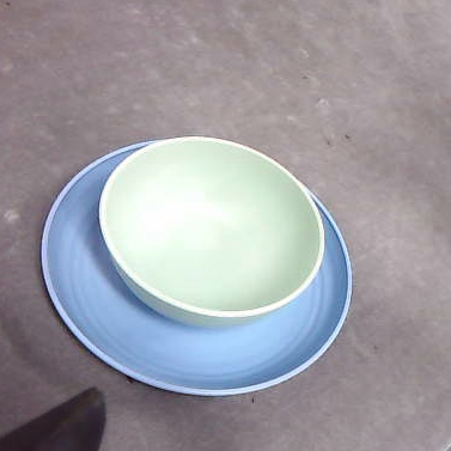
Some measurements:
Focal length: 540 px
Along the image's vertical axis, the plate at (164,353) is displaced from the bowl at (212,232) in this direction: down.
The correct sideways move for the gripper to avoid the plate at (164,353) is to the right.
In image coordinates, the bowl at (212,232) lies on the following side of the gripper: left.
